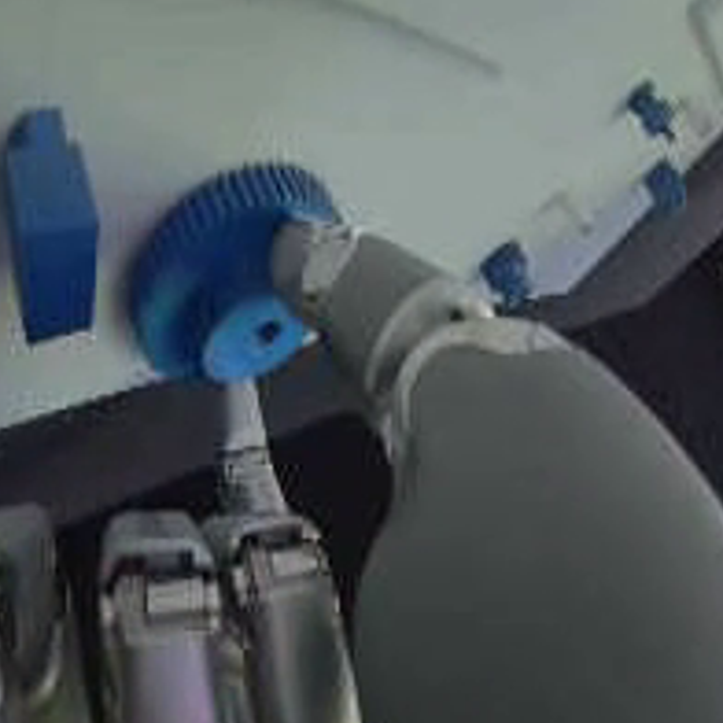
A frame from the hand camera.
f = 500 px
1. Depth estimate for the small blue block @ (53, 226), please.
6.3 centimeters.
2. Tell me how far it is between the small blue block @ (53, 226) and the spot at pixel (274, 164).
It comes to 6.5 centimeters.
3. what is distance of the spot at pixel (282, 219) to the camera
Close to 11.8 centimeters.
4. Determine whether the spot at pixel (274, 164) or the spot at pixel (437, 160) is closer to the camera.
The spot at pixel (274, 164) is the nearer one.
